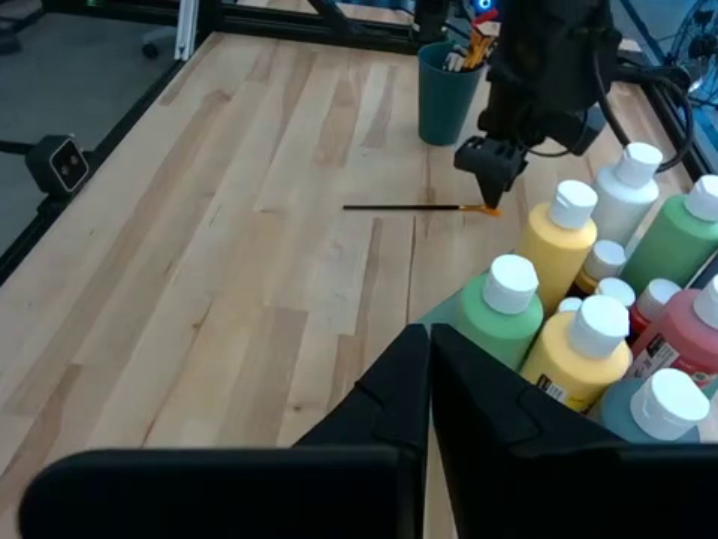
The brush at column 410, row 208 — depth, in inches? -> 21.3 inches
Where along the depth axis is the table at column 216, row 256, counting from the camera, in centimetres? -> 48.3 centimetres
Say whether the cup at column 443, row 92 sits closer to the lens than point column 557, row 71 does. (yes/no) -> no
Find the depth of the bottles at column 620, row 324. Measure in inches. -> 9.4 inches
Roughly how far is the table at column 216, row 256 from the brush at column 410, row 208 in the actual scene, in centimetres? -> 21.2 centimetres
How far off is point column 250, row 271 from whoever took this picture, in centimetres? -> 47.2 centimetres
